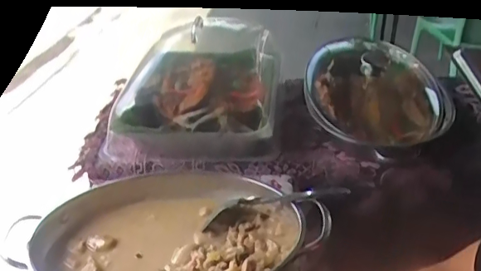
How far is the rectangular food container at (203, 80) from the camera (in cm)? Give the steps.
Edges: (111, 109), (276, 109)
Actual size ≈ 30.3 cm
Size in the image = 276 - 111 = 165 px
Focal length ≈ 500 px
Distance from the camera = focal length × actual size / size in the image = 500 × 30.3 / 165 = 91.8 cm
